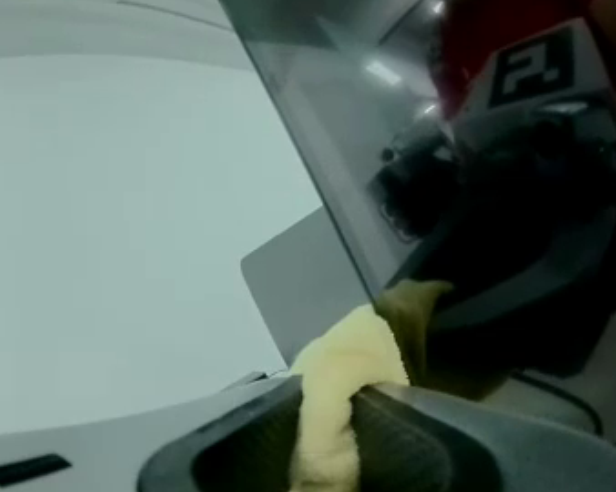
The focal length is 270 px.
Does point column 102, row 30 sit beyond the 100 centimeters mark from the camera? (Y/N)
Y
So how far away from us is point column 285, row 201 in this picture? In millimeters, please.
It's roughly 1708 millimeters from the lens.
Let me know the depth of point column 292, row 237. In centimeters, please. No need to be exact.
Approximately 33 centimeters.
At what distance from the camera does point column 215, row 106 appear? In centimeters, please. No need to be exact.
165 centimeters or so.
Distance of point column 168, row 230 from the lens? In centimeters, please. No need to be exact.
The camera is 118 centimeters from point column 168, row 230.
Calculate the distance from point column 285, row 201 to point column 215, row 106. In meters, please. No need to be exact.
approx 0.79 meters
